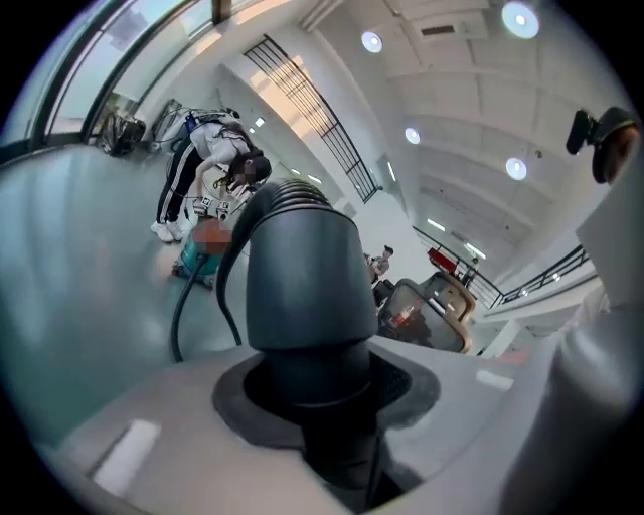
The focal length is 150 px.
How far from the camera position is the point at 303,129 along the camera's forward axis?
3.271 metres

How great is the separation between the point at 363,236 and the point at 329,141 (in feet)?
10.840

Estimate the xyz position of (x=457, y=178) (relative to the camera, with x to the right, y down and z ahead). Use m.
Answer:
(5.197, -3.143, 4.395)

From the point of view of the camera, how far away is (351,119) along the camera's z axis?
364.1 centimetres

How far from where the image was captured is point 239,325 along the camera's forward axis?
40.24 inches

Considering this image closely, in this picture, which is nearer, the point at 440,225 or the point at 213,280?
the point at 213,280

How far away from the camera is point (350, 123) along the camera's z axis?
3.733 meters

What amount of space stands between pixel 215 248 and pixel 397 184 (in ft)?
25.280

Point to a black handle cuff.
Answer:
[300,278]

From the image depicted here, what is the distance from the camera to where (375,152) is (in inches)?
187.38

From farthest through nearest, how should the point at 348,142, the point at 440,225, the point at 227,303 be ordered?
the point at 440,225
the point at 348,142
the point at 227,303

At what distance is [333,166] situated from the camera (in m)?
4.359

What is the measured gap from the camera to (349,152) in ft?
14.409

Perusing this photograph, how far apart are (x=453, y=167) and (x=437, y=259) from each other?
3617mm

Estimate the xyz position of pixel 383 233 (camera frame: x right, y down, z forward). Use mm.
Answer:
(1989, -832, 4856)

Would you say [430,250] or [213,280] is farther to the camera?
[430,250]

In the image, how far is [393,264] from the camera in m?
4.328

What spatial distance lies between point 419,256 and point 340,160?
3906 mm
